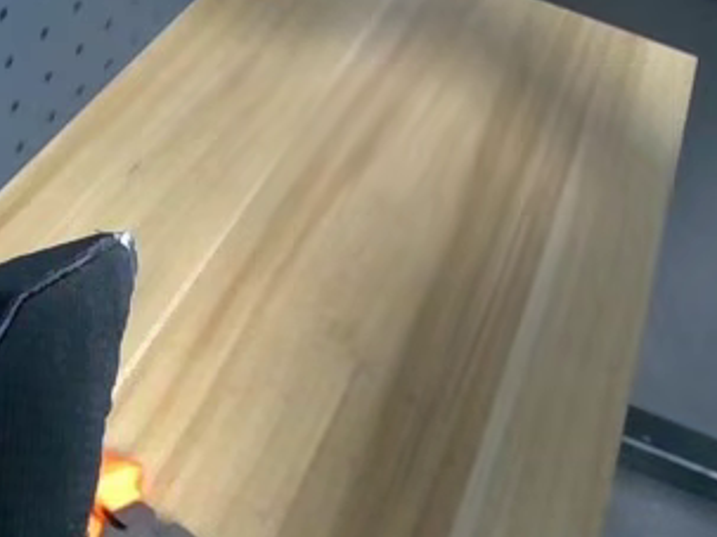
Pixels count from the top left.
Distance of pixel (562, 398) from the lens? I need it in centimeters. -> Estimated at 38.1 centimeters.
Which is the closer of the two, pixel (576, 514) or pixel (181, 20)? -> It looks like pixel (576, 514) is nearer.
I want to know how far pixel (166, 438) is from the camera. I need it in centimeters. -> It's roughly 34.5 centimeters from the lens.
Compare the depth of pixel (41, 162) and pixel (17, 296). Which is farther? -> Pixel (41, 162), it's more distant.
